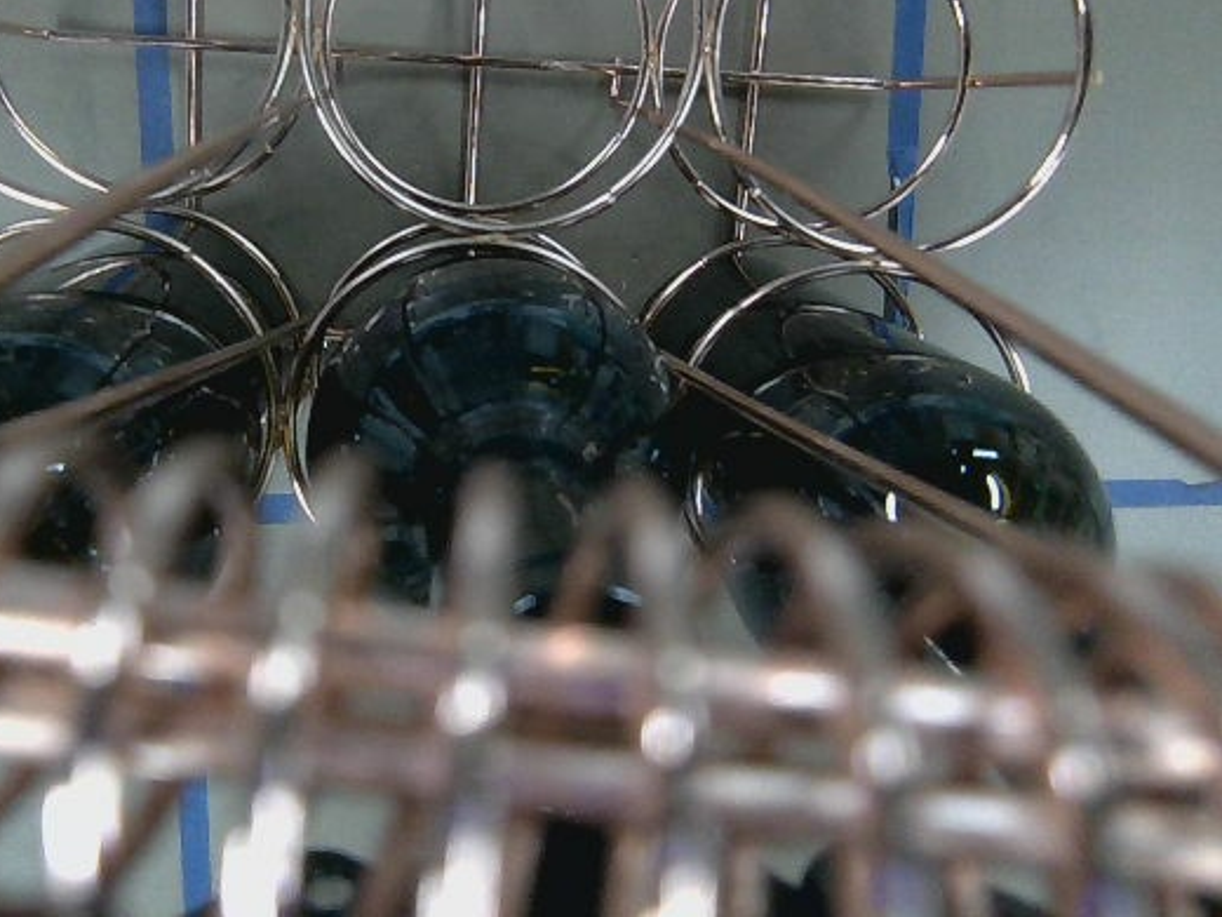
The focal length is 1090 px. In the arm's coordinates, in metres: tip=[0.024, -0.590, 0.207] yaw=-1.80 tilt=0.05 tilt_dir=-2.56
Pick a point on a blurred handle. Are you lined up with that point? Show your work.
Blurred handle: at (426, 708)
Spot straight below the gripper: (491, 449)
Error right in the picture ≈ -0.018 m
Error up in the picture ≈ 0.045 m (measured in the arm's xy plane; from this camera angle, the point appears below the landing spot)
Picture right, in the arm's axes = (cos(yaw), sin(yaw)) = (cos(-1.80), sin(-1.80)) = (-0.227, -0.974)
Picture up, in the arm's axes = (-sin(yaw), cos(yaw)) = (0.974, -0.227)
Move = error right × picture right + error up × picture up = -0.018 × (-0.227, -0.974) + 0.045 × (0.974, -0.227) = (0.048, 0.007) m
Target = tip + move = (0.024, -0.590) + (0.048, 0.007) = (0.072, -0.583) m
Length of the move = √(0.048² + 0.007²) = 0.049 m
Lined up (within 0.02 m)? 0.049 ≥ 0.02, so no
